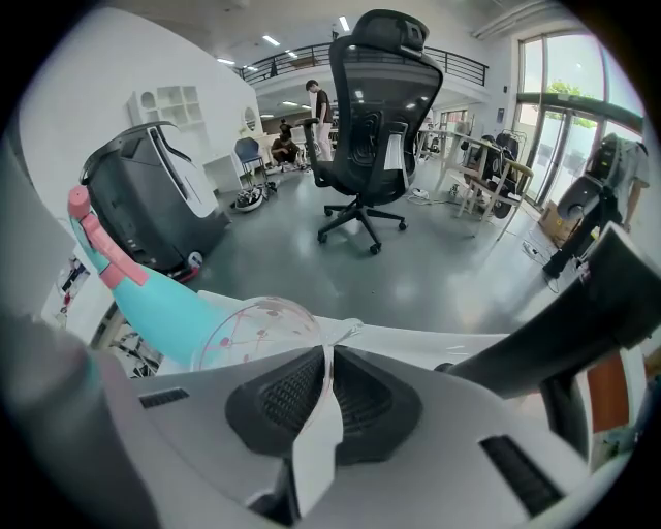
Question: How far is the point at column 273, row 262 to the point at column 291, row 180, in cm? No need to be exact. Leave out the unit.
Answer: 191

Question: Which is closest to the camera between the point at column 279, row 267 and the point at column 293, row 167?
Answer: point at column 279, row 267

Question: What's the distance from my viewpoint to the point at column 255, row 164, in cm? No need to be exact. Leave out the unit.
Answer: 297

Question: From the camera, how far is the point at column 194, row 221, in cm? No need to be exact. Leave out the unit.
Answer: 93

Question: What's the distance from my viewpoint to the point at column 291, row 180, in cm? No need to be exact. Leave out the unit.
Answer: 226

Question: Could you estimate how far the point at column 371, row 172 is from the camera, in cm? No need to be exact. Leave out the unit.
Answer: 62

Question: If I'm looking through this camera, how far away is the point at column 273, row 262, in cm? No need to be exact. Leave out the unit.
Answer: 97

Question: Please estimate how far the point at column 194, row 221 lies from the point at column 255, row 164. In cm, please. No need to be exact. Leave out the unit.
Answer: 297

